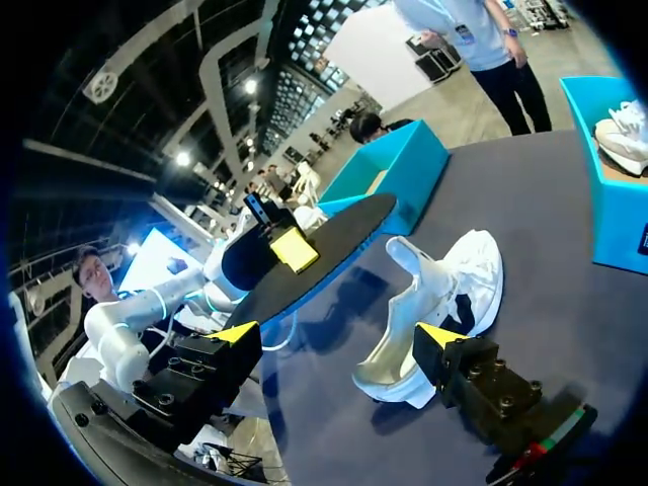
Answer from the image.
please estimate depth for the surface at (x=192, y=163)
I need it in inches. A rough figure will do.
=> Roughly 212 inches
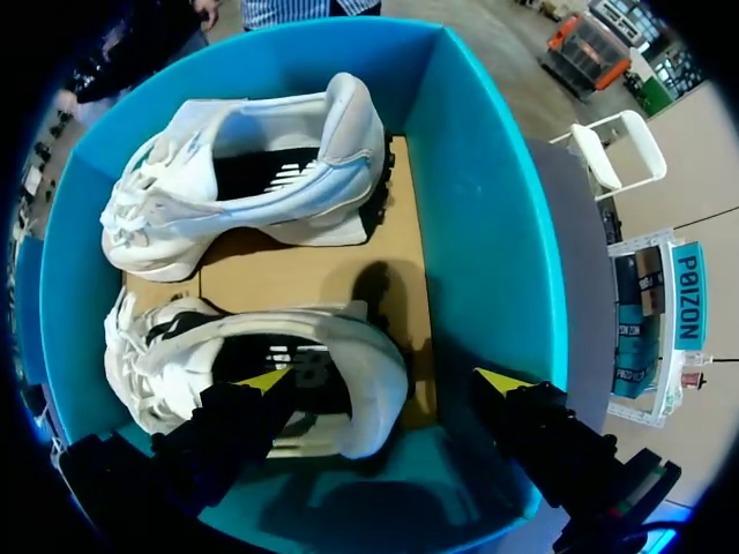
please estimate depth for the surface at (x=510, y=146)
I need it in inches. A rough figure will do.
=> Roughly 3 inches
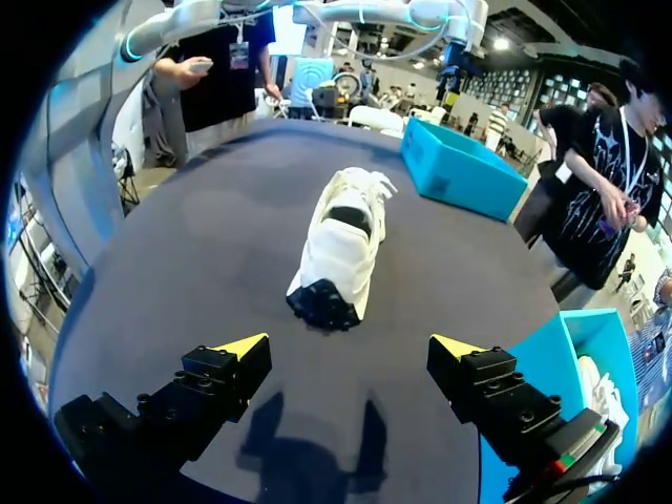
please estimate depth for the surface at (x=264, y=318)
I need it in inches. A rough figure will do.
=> Roughly 9 inches
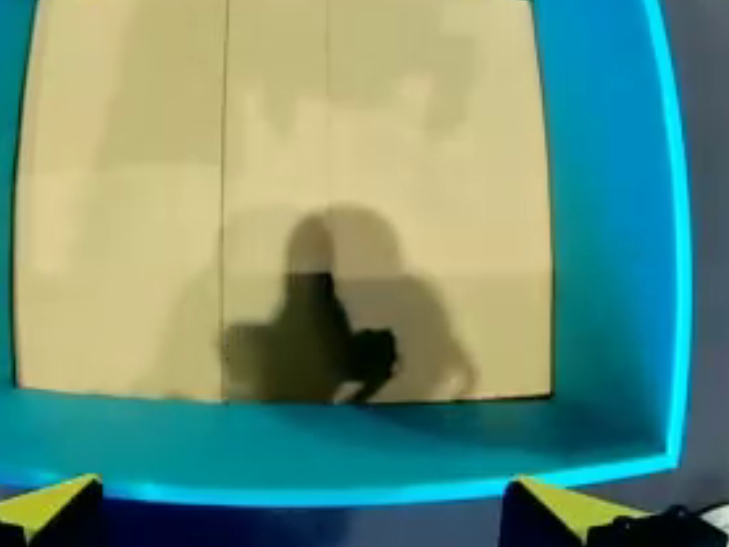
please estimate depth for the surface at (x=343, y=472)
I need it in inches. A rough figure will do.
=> Roughly 9 inches
